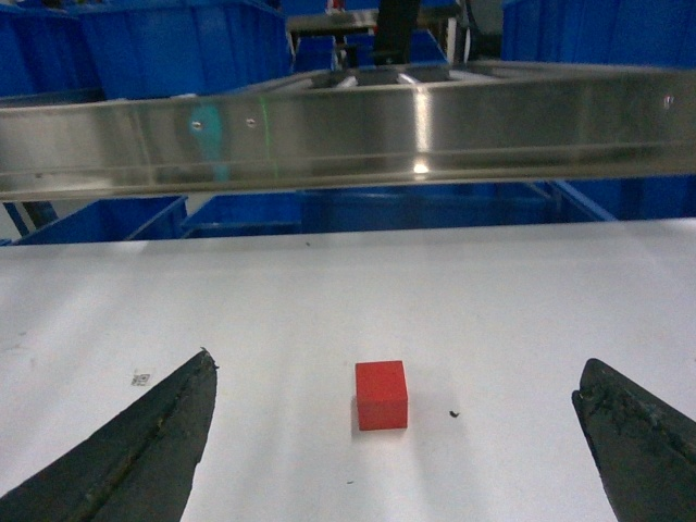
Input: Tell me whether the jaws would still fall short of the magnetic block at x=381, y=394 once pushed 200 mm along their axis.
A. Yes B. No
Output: B. No
